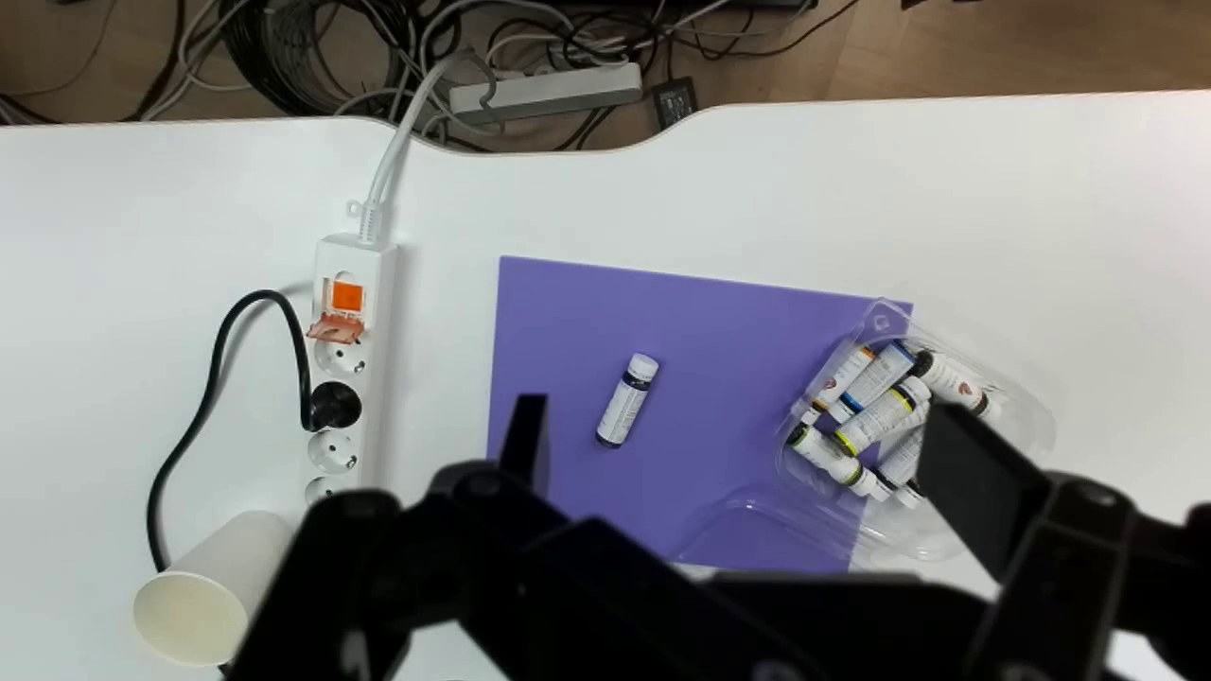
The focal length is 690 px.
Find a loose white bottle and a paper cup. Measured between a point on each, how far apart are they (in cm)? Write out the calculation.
Loose white bottle: pixel (627, 402), depth ≈ 53.9 cm
Paper cup: pixel (190, 615), depth ≈ 51.0 cm
Gap in the image plane ≈ 35.6 cm
Depth gap = 53.9 − 51.0 = 2.9 cm
Total distance = √(gap in the image plane² + depth gap²) = √(35.6² + 2.9²) = 35.7 cm
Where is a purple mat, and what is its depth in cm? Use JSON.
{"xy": [577, 312], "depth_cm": 54.7}
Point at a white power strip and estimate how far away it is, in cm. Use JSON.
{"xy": [378, 275], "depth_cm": 51.9}
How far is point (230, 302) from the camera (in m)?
0.555
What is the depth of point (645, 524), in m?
0.609
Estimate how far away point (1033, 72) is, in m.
1.286
